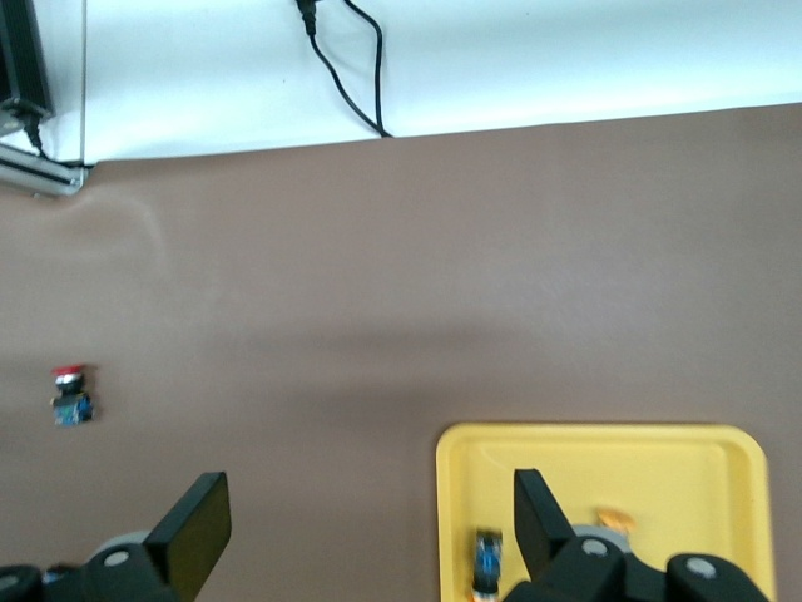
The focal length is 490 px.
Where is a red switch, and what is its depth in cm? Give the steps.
Location: (73, 395)
Opposite edges: (65, 369), (76, 425)
Apparent size = √((76 - 65)² + (425 - 369)²) = 57 px
True size ≈ 7.6 cm
Depth = focal length · true size / apparent size = 490 · 7.6 / 57 = 65.3 cm
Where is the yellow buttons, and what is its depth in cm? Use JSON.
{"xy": [490, 557], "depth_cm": 52.5}
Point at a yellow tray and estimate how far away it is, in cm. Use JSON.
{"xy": [702, 475], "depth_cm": 51.7}
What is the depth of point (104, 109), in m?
0.68
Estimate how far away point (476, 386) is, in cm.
56.7
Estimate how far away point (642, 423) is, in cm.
52.9
